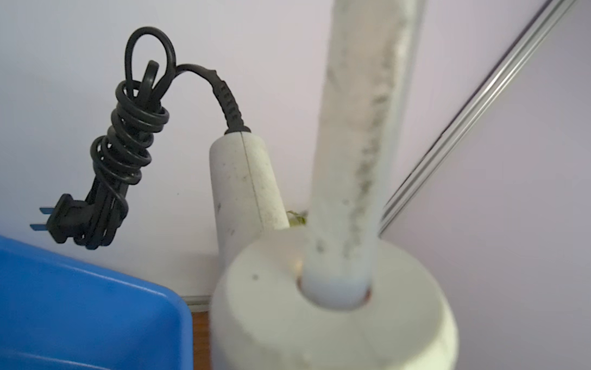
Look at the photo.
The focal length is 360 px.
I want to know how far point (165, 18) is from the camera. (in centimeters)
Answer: about 37.1cm
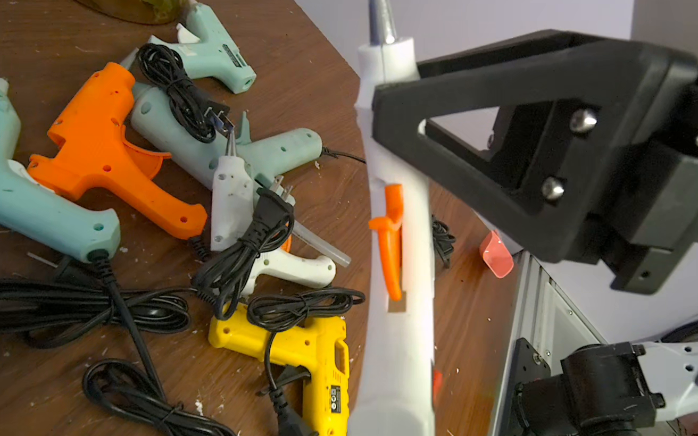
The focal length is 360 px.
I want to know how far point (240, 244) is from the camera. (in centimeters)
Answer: about 26.8cm
